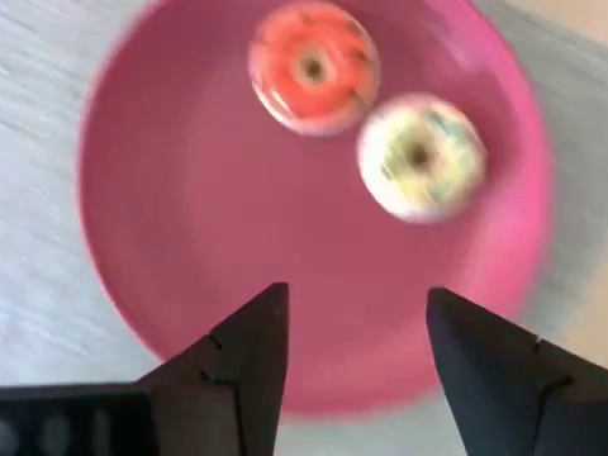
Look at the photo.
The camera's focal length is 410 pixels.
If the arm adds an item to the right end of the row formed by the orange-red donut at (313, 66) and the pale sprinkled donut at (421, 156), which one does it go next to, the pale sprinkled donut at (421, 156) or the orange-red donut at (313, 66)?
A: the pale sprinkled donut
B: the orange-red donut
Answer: A: the pale sprinkled donut
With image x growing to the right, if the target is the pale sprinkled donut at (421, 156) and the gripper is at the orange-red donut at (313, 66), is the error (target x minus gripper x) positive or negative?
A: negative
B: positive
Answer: B: positive
